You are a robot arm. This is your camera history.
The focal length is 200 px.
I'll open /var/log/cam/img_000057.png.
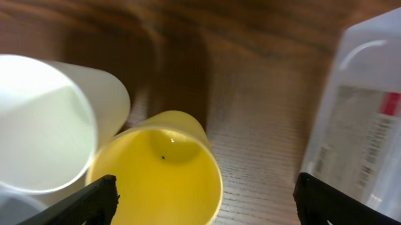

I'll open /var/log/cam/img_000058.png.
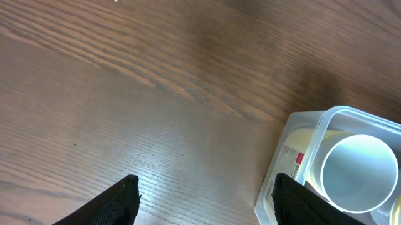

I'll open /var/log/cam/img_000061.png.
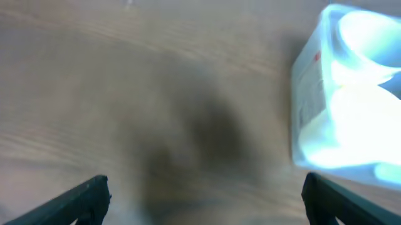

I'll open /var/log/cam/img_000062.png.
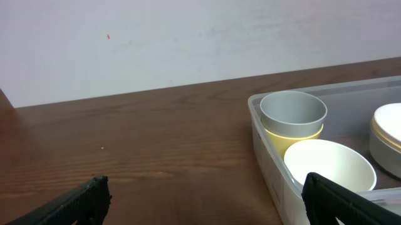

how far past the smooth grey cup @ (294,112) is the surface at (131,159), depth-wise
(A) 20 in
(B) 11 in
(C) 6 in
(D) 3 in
D
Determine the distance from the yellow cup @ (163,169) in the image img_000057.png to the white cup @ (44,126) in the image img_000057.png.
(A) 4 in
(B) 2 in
A
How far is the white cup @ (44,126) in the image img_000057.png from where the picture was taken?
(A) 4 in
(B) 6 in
B
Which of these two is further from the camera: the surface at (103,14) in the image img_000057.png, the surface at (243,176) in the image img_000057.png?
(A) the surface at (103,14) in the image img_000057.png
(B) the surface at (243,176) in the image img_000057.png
B
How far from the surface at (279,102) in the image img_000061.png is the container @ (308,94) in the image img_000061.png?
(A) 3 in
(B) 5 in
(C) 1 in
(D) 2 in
D
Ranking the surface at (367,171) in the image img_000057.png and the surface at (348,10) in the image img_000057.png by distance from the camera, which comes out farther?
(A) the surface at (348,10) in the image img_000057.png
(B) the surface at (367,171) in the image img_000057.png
A
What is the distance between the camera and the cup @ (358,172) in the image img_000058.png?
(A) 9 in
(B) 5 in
A
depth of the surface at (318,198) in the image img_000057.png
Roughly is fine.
3 in
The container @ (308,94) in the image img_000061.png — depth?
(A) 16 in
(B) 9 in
B
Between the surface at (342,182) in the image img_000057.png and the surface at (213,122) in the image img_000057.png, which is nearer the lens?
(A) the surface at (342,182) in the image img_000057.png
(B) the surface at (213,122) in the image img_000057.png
A
